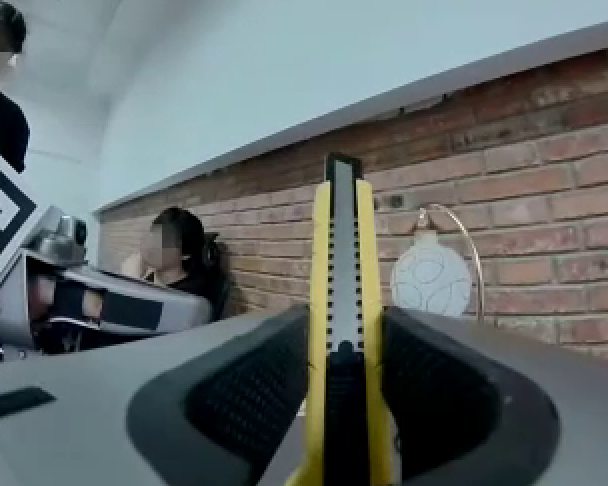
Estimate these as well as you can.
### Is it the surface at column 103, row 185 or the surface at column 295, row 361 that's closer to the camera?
The surface at column 295, row 361.

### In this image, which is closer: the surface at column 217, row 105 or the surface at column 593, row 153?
The surface at column 593, row 153.

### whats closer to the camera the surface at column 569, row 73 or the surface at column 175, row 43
The surface at column 569, row 73.

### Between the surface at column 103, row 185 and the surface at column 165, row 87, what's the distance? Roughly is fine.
Roughly 1885 mm.

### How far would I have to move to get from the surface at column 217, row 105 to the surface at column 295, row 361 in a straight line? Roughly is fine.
Roughly 1237 mm.

